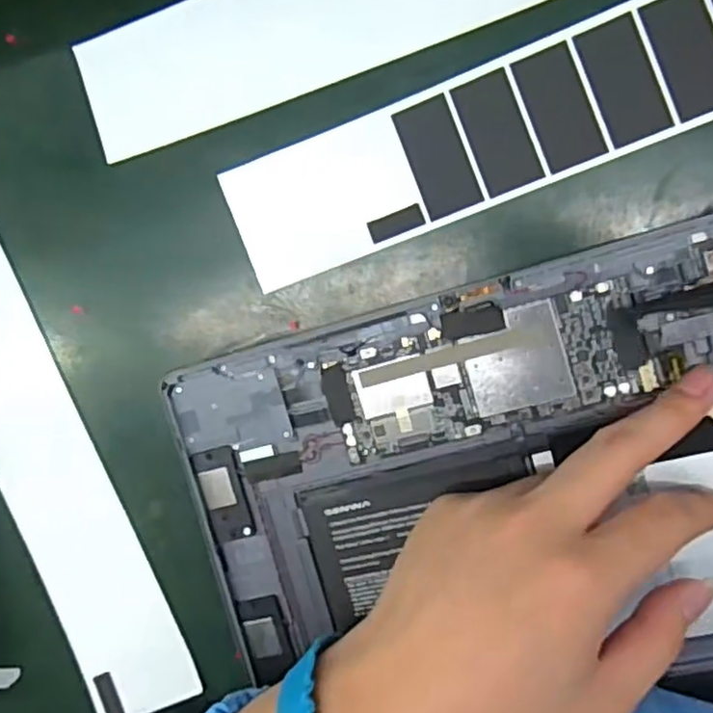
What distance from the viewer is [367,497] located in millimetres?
286

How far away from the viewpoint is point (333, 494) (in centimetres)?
28.8

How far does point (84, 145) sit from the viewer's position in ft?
1.028

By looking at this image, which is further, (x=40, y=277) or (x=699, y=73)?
(x=40, y=277)

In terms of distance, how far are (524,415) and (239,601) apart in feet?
0.485

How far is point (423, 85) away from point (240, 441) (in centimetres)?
17.3

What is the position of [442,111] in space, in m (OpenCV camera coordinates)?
(0.037, -0.106, 0.283)

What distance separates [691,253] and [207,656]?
0.924ft

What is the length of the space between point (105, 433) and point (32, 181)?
12.7 cm

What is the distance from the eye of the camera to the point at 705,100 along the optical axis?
0.854ft

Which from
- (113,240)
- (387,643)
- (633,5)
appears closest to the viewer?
(387,643)

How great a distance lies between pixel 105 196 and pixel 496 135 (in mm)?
183

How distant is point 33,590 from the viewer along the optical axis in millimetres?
354

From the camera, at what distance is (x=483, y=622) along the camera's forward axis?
212 millimetres

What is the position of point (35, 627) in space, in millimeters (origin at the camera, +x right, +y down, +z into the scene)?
(-162, 135, 357)

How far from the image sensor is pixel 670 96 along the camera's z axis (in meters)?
0.262

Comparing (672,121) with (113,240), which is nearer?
(672,121)

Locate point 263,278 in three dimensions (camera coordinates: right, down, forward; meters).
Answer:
(-0.042, -0.036, 0.306)

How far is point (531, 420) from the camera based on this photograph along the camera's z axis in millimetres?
269

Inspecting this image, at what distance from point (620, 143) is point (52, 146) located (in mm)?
258

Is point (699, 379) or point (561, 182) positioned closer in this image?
point (699, 379)

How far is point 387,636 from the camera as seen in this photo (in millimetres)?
232

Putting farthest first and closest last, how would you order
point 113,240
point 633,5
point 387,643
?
point 113,240 > point 633,5 > point 387,643
